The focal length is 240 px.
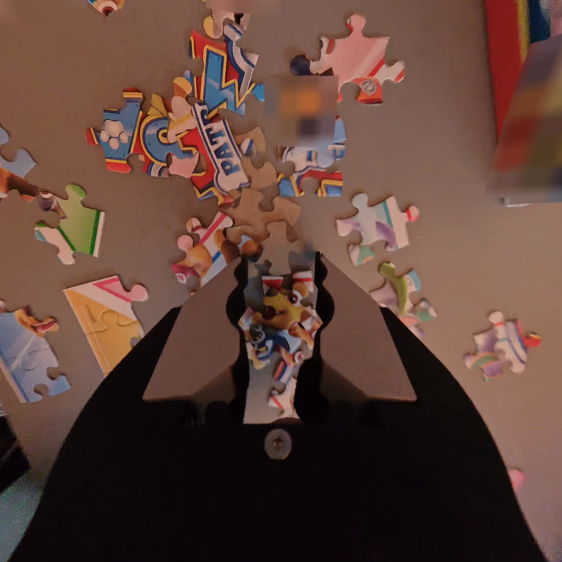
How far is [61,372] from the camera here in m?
0.174

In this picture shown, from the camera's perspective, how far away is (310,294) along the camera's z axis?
0.163m

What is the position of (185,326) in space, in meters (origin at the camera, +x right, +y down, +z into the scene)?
(-0.034, 0.016, 0.083)

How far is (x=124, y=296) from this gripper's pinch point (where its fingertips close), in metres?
0.112

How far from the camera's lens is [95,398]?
2.41 inches

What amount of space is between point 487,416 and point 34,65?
37.9 centimetres

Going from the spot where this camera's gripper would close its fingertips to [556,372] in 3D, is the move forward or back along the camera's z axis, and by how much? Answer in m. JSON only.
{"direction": "forward", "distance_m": 0.020}

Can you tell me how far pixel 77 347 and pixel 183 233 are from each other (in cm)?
11.6

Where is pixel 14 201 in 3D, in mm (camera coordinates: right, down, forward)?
(-170, -51, 150)

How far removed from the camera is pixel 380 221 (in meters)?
0.153

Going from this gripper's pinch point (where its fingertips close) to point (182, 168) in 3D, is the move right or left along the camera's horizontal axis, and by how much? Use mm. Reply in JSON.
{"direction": "left", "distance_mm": 62}

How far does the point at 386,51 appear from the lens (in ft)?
0.445

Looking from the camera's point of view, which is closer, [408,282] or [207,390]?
[207,390]

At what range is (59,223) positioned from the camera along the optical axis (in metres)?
0.154

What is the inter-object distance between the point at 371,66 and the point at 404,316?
0.511 feet

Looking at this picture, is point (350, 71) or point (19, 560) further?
point (350, 71)

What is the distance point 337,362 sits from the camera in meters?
0.072

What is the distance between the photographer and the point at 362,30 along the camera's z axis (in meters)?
0.133

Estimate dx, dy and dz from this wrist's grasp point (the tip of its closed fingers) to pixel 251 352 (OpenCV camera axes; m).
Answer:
(-0.022, 0.067, 0.018)

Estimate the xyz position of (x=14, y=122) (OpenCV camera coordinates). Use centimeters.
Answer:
(-16.0, -9.5, 14.2)

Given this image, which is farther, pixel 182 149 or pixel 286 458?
pixel 182 149

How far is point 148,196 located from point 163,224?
0.019m

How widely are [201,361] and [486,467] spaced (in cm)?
7.2

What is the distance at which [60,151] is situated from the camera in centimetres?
14.5

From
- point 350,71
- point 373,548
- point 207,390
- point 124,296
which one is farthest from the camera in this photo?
point 124,296

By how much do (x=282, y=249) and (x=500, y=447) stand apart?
0.230m

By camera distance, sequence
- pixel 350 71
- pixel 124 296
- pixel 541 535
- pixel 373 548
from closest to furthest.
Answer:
pixel 373 548 < pixel 350 71 < pixel 124 296 < pixel 541 535
